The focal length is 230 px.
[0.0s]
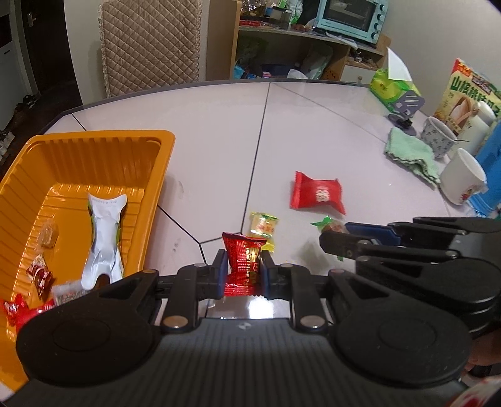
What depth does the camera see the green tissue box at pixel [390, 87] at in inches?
around 19.3 inches
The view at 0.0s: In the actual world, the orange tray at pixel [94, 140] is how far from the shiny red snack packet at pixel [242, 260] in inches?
around 8.2 inches
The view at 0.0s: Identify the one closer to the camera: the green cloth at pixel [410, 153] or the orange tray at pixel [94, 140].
the orange tray
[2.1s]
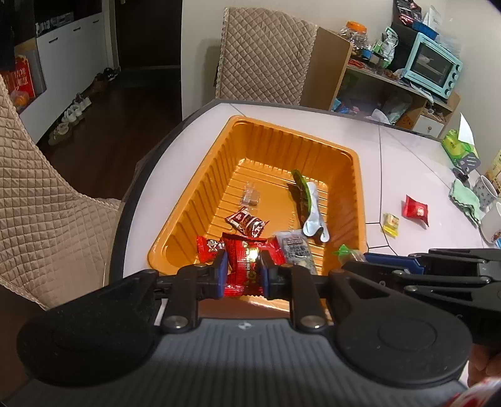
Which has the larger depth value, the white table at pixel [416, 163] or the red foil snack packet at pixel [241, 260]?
the white table
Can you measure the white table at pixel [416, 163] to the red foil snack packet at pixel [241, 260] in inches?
around 23.4 inches
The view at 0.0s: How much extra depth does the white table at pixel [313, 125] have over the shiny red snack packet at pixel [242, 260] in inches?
around 9.6 inches
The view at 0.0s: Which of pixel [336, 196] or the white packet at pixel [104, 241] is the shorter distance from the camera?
the white packet at pixel [104, 241]
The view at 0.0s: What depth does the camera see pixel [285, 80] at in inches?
around 20.1 inches
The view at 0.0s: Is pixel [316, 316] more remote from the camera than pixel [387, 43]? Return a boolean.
false
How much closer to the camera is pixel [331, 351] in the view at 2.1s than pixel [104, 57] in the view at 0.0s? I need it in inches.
26.1 inches
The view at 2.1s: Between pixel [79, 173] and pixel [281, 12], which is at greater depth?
pixel [79, 173]
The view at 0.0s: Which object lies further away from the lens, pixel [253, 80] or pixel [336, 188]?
pixel [253, 80]
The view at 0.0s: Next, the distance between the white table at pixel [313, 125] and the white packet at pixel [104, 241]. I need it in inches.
around 14.5 inches
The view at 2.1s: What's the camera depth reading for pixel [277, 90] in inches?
around 42.5 inches
